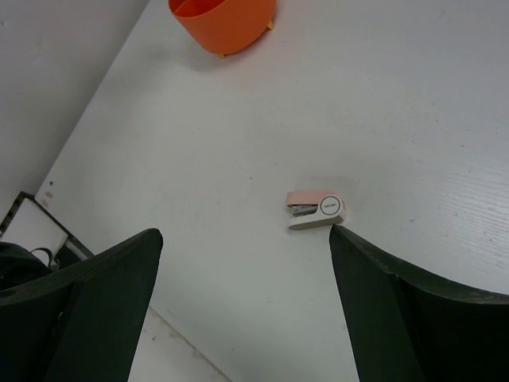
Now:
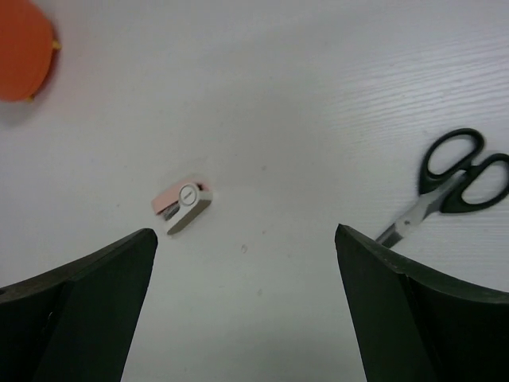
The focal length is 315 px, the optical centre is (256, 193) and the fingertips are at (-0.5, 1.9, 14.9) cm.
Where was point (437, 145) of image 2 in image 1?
out of view
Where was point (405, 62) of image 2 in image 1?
out of view
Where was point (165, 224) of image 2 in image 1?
[292, 219]
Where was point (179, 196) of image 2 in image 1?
[321, 202]
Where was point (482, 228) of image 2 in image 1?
out of view
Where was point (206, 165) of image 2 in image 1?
[356, 188]
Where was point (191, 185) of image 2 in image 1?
[337, 198]
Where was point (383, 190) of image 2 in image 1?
out of view
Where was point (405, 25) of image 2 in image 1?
out of view
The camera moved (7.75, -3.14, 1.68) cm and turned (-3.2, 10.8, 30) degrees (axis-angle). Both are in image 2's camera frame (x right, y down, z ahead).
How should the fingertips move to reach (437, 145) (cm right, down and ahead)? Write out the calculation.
In image 1: out of view, so can't triangulate
Depth ≈ 25.6 cm
Right of the camera ≈ 14.9 cm
Down from the camera ≈ -3.9 cm
Offset = (right, down, depth) - fingertips = (14.9, -3.9, 25.6) - (-0.5, 1.9, 14.9) = (15.4, -5.8, 10.7) cm
Is that point where the fingertips would close? no
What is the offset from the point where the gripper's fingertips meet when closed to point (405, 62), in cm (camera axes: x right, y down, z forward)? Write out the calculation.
In image 1: out of view, so can't triangulate
Depth ≈ 27.0 cm
Right of the camera = (x - centre x) × depth / focal length = (405 - 256) × 27.0 / 315 = 12.8 cm
Down from the camera = (y - centre y) × depth / focal length = (62 - 193) × 27.0 / 315 = -11.2 cm
Offset = (right, down, depth) - fingertips = (12.8, -11.2, 27.0) - (-0.5, 1.9, 14.9) = (13.3, -13.1, 12.1) cm
Is that point where the fingertips would close? no
